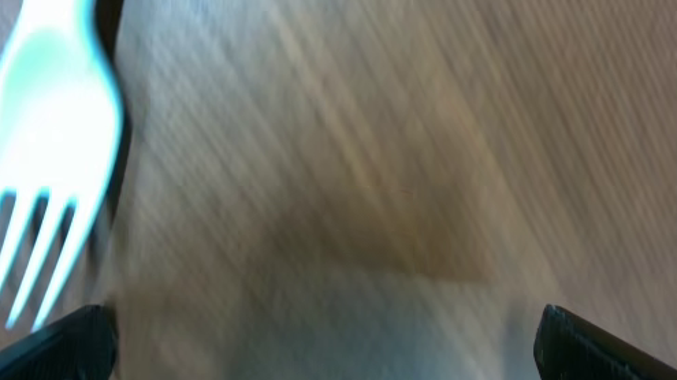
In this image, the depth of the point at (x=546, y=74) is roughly 107 millimetres.
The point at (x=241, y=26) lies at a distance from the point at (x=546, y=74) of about 73 millimetres.
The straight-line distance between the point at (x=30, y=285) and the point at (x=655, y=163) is 153 millimetres.
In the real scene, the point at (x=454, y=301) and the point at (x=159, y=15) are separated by 95 millimetres, point to point.
